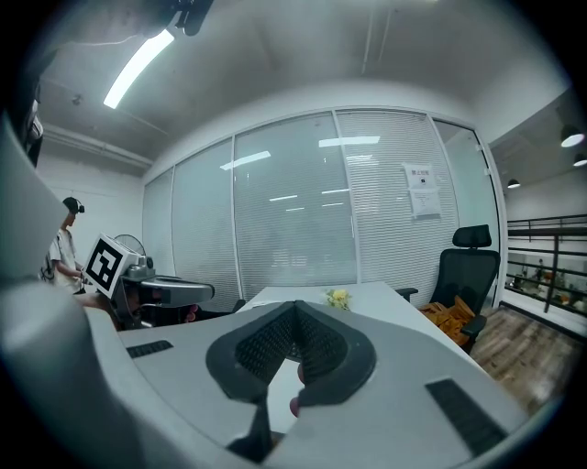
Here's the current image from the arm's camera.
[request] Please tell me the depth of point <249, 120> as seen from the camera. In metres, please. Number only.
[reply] 1.27
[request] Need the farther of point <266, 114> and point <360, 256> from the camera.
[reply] point <266, 114>
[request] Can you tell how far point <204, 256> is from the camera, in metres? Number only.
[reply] 1.36
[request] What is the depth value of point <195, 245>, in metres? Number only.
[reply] 1.39
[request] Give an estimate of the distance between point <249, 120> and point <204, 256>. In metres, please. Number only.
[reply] 1.62
